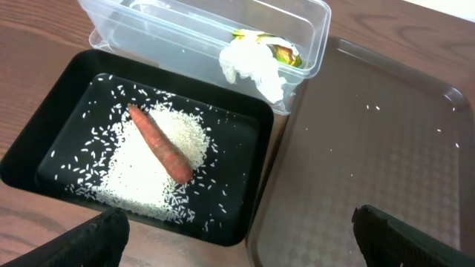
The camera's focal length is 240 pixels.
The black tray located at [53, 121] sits 312 millimetres from the gripper's fingertips.
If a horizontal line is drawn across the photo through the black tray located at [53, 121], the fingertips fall below it.
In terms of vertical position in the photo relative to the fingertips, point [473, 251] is further down.
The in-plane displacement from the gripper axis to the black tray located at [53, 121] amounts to 232 millimetres left and 45 millimetres down.
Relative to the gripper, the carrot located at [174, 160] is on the left.
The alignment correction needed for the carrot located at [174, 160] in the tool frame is 78 millimetres left and 84 millimetres down.
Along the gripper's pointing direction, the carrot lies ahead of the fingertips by 175 millimetres.
